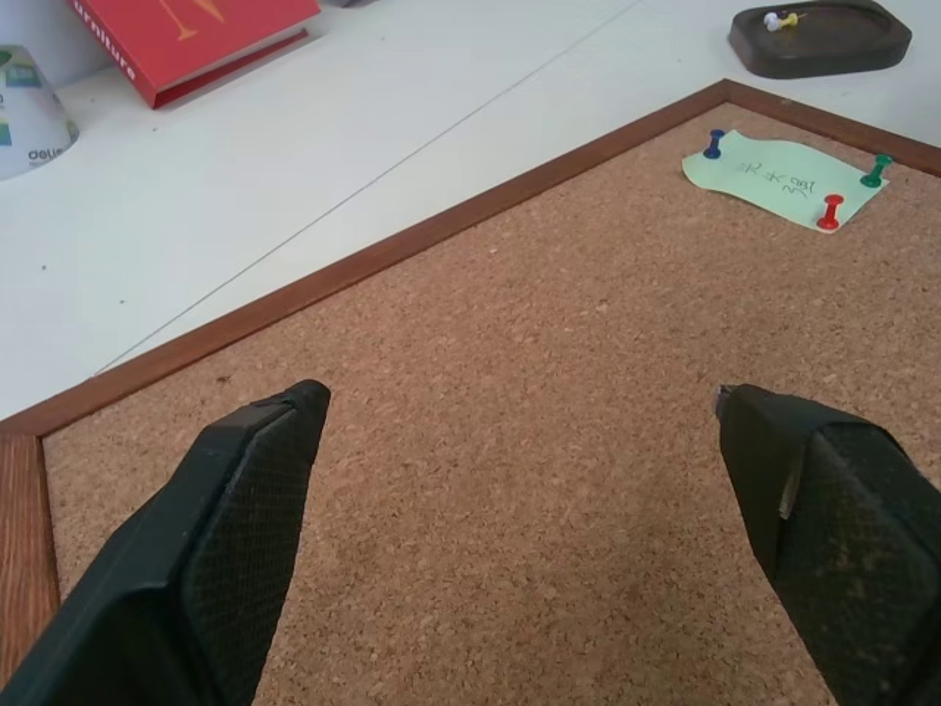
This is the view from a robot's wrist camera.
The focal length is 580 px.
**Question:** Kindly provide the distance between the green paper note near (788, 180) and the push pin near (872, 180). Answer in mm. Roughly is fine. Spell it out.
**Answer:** thirty-two millimetres

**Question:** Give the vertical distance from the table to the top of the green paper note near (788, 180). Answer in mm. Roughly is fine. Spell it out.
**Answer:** sixteen millimetres

